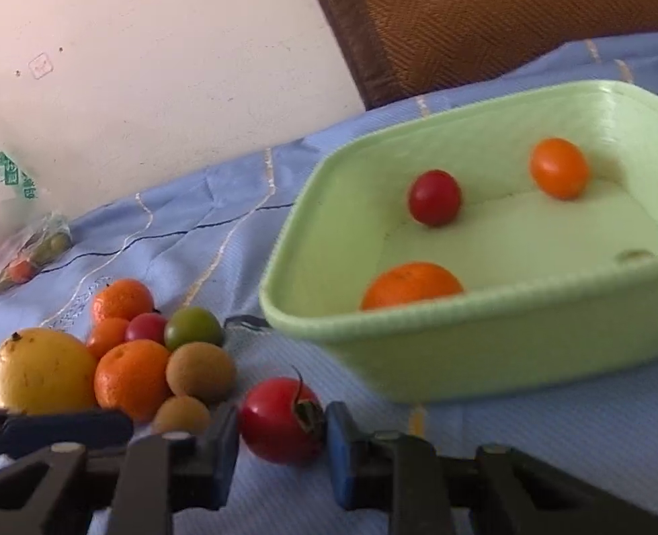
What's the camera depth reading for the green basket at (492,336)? 5.1 inches
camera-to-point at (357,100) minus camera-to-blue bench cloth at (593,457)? 12.3 inches
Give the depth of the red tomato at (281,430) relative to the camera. 5.4 inches
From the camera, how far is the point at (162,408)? 7.3 inches
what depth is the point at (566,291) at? 4.4 inches
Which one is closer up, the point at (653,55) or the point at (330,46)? the point at (653,55)
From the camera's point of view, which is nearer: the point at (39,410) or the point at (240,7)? the point at (39,410)
